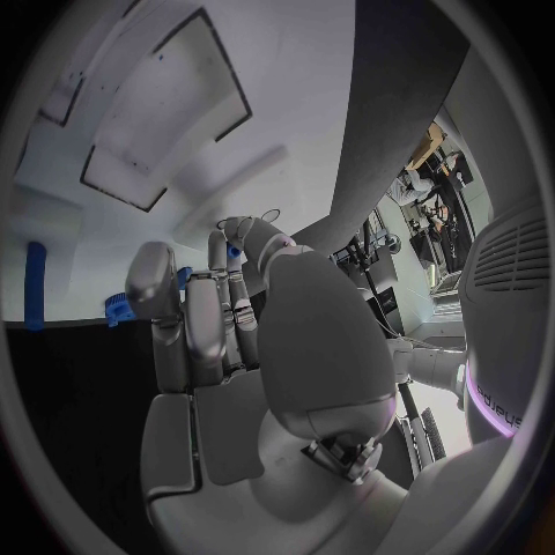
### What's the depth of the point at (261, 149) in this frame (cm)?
9 centimeters

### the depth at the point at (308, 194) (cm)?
16 centimeters

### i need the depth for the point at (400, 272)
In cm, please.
239 centimeters

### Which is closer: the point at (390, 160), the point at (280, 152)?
The point at (280, 152)

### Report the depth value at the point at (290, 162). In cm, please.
10 centimeters

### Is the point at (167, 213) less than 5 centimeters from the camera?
No

